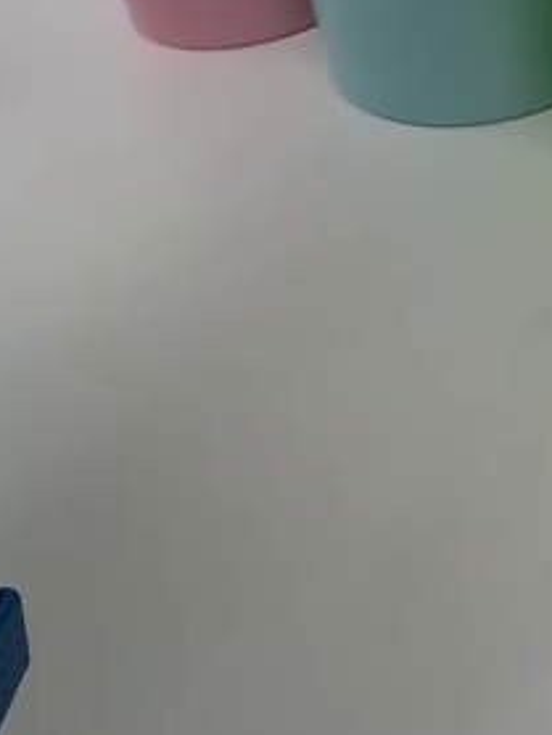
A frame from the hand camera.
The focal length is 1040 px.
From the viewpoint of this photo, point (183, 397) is 386 millimetres away.
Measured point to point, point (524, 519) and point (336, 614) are 63 millimetres apart.
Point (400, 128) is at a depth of 478 millimetres.
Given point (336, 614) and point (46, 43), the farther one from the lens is point (46, 43).
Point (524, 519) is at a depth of 314 millimetres.
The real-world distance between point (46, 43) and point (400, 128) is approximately 249 millimetres.
